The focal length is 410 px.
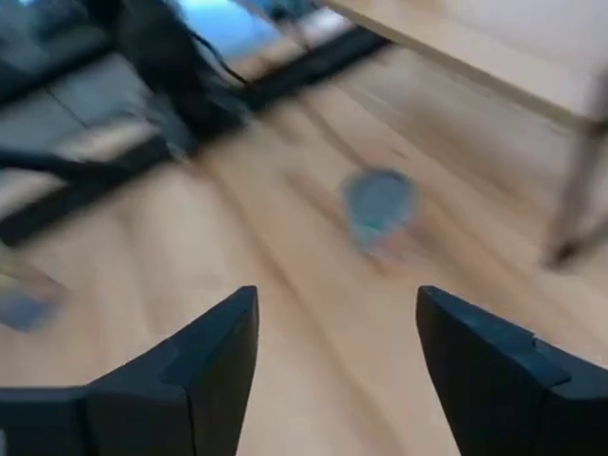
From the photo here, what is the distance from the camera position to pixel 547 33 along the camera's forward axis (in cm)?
29.5

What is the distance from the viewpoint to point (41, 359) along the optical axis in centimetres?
41.7

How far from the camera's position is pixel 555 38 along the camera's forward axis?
28.9cm

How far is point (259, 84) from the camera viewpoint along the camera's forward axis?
613mm

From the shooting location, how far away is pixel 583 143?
24.4cm

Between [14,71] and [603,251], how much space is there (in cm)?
96.0

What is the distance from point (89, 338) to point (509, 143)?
0.48 metres

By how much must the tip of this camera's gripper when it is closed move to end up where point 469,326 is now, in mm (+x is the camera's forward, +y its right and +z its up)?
(-29, 21, 0)

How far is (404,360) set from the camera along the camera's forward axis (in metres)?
0.32

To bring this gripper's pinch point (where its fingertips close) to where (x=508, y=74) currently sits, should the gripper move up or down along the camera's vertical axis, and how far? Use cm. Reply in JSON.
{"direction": "up", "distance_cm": 12.4}

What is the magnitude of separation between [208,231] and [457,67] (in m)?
0.30

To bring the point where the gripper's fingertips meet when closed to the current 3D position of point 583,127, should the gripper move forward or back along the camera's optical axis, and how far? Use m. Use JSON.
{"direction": "forward", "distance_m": 0.130}

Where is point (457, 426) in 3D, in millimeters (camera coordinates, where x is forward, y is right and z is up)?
(85, 32, -42)

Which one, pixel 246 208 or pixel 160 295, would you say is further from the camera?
pixel 246 208

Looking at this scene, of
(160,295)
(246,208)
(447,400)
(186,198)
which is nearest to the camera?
(447,400)

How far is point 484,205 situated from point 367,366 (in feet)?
0.63

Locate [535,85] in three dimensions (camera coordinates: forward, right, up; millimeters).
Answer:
(266, 150, 93)

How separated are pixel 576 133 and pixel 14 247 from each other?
620mm

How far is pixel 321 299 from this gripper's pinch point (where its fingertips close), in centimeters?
27.2

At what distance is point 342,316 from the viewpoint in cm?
36.1

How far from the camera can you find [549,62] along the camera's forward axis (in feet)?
0.91

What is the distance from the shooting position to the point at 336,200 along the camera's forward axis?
448 millimetres

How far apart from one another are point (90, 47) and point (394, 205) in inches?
28.77

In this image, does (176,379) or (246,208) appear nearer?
(176,379)

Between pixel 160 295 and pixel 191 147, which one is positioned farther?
pixel 191 147

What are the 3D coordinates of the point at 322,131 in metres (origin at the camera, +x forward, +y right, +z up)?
(0.530, 0.023, 0.124)

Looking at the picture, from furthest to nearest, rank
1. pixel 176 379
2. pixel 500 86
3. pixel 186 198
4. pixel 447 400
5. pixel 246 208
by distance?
1. pixel 186 198
2. pixel 246 208
3. pixel 500 86
4. pixel 447 400
5. pixel 176 379
